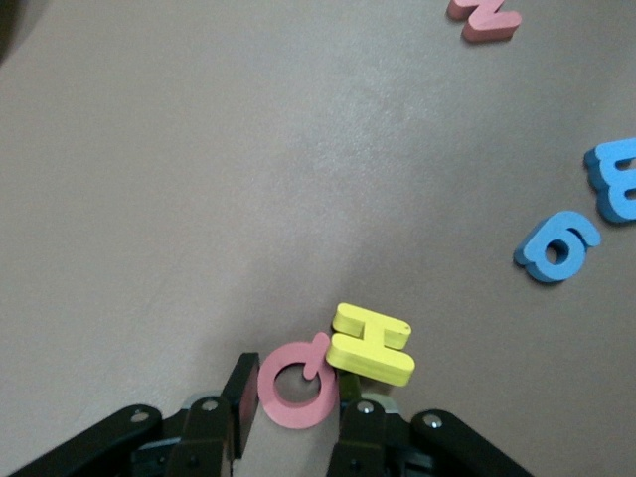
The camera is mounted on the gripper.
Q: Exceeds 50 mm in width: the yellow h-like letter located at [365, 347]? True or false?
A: false
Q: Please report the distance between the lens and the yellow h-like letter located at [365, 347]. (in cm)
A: about 14.0 cm
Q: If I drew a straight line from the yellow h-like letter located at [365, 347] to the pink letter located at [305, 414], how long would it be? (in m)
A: about 0.038 m
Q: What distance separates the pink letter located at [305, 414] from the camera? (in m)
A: about 0.151 m
